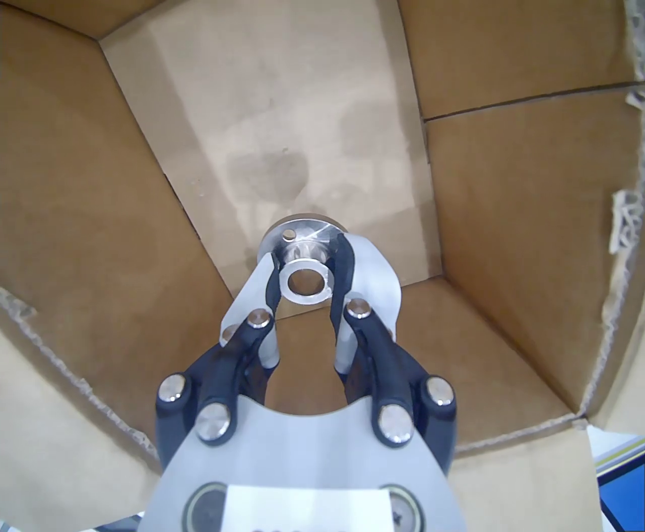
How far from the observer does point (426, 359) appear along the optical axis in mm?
170

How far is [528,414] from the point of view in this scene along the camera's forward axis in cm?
11.7

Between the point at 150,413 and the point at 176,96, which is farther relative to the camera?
the point at 176,96

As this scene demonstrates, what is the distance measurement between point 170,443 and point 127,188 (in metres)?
0.170

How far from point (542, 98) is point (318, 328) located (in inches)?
8.73

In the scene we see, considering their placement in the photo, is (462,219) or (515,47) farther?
(462,219)

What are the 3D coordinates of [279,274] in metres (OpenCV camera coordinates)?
(-0.016, 0.009, 0.119)

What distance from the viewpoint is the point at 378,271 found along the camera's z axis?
100mm

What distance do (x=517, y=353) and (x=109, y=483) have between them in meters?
0.256

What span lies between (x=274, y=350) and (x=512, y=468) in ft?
0.473

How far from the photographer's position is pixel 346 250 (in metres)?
0.110

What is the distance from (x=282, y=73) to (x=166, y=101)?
0.309 ft

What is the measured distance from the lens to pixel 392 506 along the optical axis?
1.78 inches

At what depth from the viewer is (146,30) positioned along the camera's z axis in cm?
16.2

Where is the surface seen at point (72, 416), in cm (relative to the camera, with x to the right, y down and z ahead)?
(-11.1, 7.5, 10.1)

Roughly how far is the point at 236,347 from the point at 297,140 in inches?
6.72

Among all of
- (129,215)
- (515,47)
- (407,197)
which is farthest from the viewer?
(407,197)

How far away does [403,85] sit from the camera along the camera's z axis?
177 millimetres

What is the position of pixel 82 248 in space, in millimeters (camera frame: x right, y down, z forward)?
(-122, -4, 123)

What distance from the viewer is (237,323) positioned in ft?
0.296

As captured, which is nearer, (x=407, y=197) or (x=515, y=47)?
(x=515, y=47)

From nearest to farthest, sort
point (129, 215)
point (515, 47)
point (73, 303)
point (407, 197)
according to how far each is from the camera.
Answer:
1. point (515, 47)
2. point (73, 303)
3. point (129, 215)
4. point (407, 197)

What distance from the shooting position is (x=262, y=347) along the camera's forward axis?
0.086m
